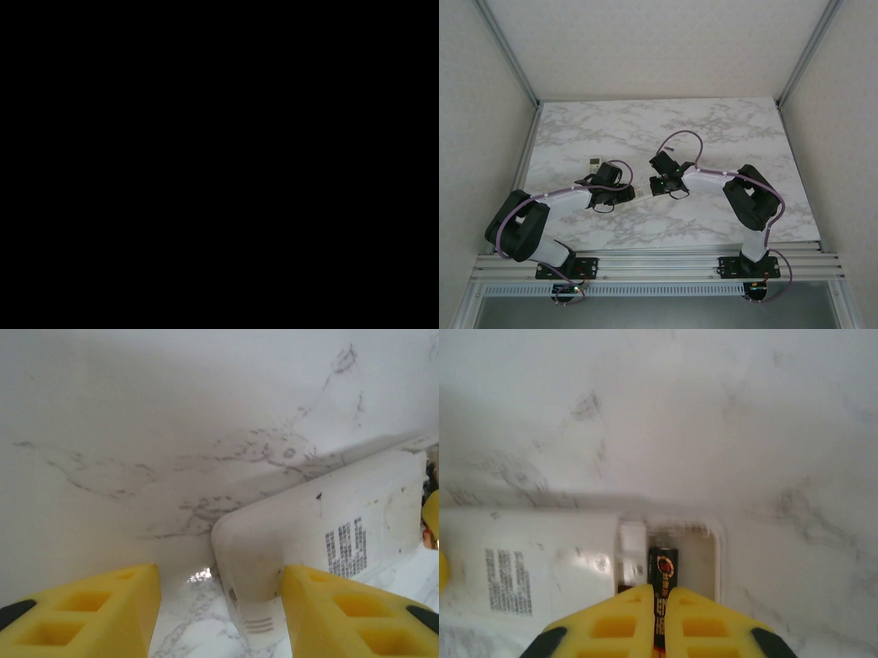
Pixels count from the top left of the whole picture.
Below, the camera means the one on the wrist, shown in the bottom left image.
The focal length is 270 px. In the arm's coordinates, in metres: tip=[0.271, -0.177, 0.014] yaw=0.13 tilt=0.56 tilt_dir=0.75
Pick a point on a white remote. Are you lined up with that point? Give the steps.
White remote: pixel (329, 528)
Where the gripper would land: (221, 576)
Error right in the image ≈ 0.037 m
Error up in the image ≈ 0.016 m
Image right, in the arm's axes = (cos(yaw), sin(yaw)) = (cos(0.13), sin(0.13)) = (0.992, 0.130)
Image up, in the arm's axes = (-sin(yaw), cos(yaw)) = (-0.130, 0.992)
Move = error right × image right + error up × image up = 0.037 × (0.992, 0.130) + 0.016 × (-0.130, 0.992) = (0.035, 0.021) m
New position = tip + move = (0.271, -0.177) + (0.035, 0.021) = (0.306, -0.156) m
Length of the move = √(0.035² + 0.021²) = 0.041 m
Lined up (within 0.02 m)? 0.041 ≥ 0.02, so no
